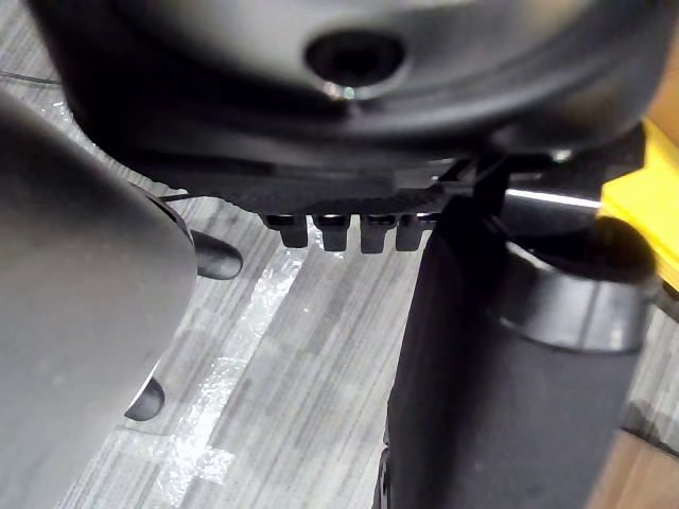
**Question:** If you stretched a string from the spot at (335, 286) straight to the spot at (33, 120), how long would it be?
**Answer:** 57 cm.

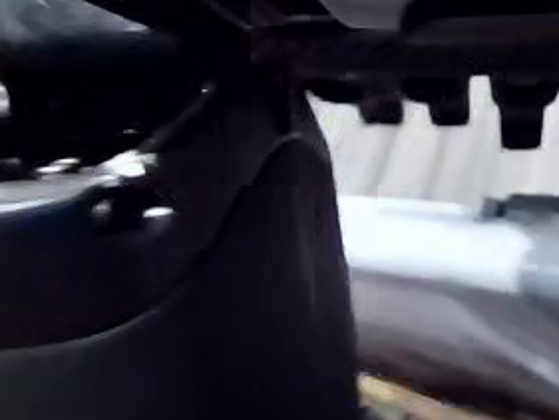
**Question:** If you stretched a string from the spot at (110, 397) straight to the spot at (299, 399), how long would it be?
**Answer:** 2 cm.

